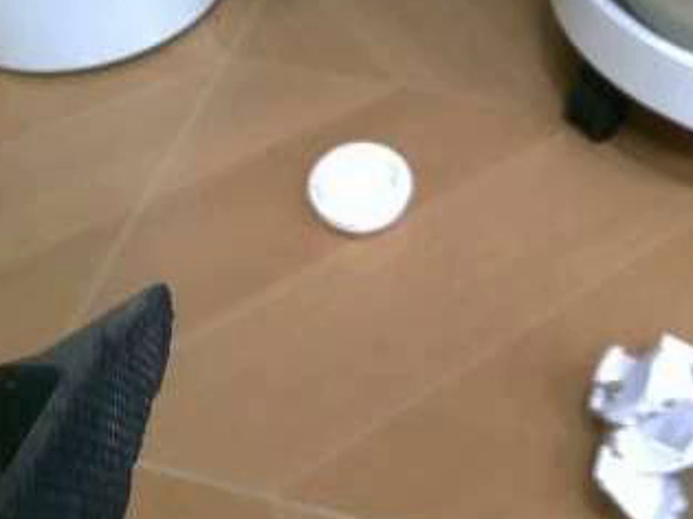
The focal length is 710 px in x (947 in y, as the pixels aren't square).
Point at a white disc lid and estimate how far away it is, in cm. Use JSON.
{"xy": [361, 183], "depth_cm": 66.5}
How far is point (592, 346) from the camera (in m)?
0.579
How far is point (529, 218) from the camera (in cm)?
66.1
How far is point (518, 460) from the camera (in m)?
0.520
